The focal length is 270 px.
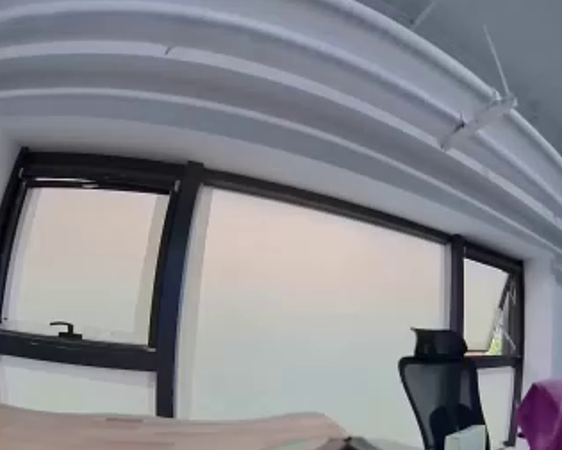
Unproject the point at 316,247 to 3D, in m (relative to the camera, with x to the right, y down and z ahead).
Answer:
(0.183, 0.112, 1.404)

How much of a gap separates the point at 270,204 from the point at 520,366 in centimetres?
216.9

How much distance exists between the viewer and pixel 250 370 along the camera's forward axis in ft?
3.69

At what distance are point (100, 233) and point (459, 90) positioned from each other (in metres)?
1.60

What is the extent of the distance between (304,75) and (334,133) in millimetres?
304

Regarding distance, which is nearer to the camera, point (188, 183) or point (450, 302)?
point (188, 183)

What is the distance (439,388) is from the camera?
82.4 centimetres

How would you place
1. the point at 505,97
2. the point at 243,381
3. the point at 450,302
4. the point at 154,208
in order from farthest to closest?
the point at 450,302
the point at 154,208
the point at 243,381
the point at 505,97

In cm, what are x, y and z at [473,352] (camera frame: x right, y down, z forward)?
(135.1, 83.5, 142.3)

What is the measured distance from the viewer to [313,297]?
1.31 meters

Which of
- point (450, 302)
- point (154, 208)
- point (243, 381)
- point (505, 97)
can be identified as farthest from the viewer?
point (450, 302)

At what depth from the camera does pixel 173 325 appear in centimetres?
104.5

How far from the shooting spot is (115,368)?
3.183 ft

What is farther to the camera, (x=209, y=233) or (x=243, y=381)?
(x=209, y=233)

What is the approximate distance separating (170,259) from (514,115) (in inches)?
61.91

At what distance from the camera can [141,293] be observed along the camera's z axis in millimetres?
1152

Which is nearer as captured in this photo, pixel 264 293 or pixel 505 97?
pixel 505 97

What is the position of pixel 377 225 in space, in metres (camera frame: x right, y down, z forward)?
(0.551, -0.012, 1.518)

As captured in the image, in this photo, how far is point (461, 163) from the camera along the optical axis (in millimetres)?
1288

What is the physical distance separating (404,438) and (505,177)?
1.66m

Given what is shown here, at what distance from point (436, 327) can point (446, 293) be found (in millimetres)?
240

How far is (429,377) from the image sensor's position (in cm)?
86.1

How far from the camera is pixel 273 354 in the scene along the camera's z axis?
116.9cm
